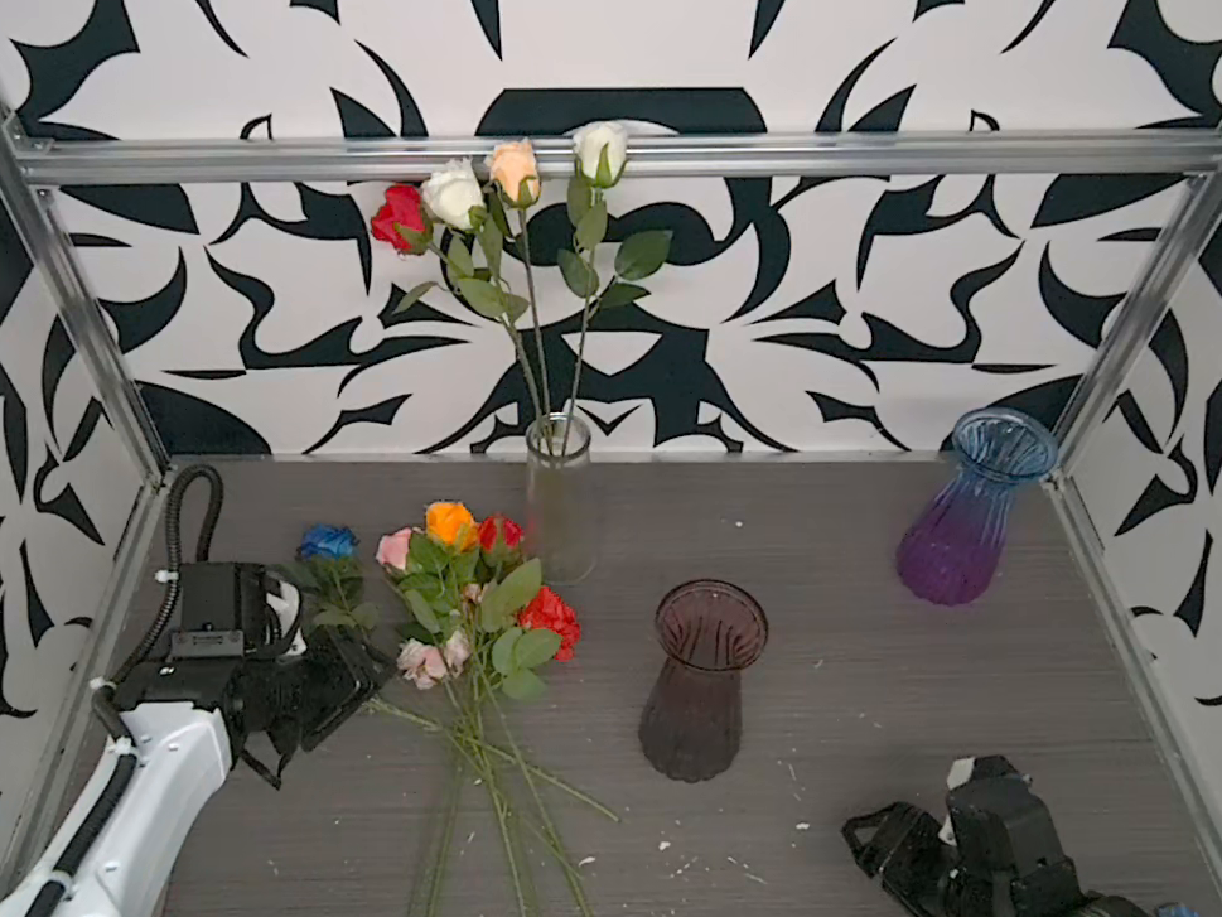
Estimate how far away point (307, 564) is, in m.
1.081
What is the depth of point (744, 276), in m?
1.085
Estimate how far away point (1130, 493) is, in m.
1.140
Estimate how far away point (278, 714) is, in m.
0.727
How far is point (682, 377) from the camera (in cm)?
119.1
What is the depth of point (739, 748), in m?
0.963
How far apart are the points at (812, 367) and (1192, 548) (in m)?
0.457
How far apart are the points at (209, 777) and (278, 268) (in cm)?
67.8
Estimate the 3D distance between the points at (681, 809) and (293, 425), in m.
0.704
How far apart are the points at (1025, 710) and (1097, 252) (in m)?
0.515
